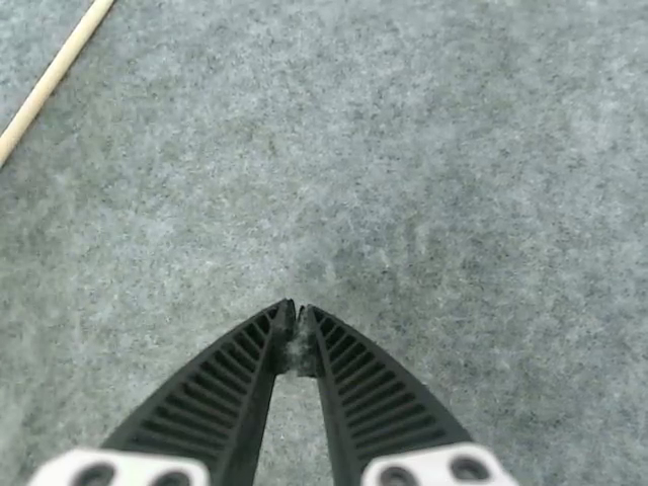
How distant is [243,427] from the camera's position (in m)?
0.09

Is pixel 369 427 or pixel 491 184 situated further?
pixel 491 184

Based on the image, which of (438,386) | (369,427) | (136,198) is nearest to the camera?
(369,427)

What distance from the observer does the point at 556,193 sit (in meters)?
0.16

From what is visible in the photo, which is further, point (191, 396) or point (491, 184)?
point (491, 184)

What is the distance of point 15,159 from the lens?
0.19m

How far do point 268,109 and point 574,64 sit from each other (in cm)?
11.6

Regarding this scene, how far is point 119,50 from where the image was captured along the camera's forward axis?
0.19m

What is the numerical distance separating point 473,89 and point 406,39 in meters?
0.03

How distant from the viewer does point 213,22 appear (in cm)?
19.1

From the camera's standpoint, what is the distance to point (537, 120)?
16.7cm

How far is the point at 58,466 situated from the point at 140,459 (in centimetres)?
1.3

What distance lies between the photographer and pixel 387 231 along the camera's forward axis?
165 mm

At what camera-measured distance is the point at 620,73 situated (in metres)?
0.17

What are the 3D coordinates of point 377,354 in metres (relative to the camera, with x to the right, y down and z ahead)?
(0.010, 0.026, 0.108)

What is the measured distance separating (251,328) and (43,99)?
0.15 meters

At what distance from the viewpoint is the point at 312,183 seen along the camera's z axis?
0.17 m

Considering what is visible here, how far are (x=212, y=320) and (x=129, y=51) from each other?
0.12 m

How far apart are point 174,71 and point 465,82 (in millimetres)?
117

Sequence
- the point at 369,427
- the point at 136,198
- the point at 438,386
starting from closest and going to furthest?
1. the point at 369,427
2. the point at 438,386
3. the point at 136,198

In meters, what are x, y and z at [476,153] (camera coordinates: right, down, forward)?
(0.052, -0.033, 0.167)

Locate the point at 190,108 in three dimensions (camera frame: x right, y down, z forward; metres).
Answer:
(-0.058, -0.055, 0.184)

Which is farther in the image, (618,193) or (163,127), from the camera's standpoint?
(163,127)
